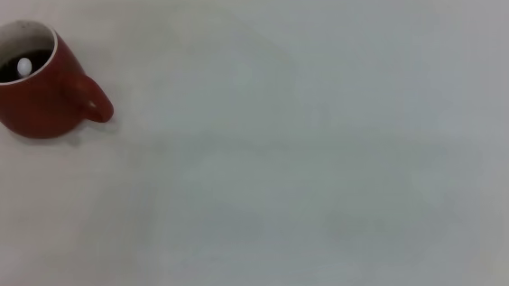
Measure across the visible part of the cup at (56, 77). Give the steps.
True span ≈ 10.6 cm
Edge pixels: (56, 32), (56, 136)
Span in the image = 136 - 32 = 104 px
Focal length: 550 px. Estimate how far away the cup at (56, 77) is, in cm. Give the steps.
Distance from the camera = focal length * true span / span in the image = 550 * 10.6 / 104 = 56.1 cm
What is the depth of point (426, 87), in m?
0.59
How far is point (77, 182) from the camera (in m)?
0.53
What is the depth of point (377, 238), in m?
0.51
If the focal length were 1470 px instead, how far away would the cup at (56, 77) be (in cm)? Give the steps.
Distance from the camera = focal length * true span / span in the image = 1470 * 10.6 / 104 = 149.8 cm
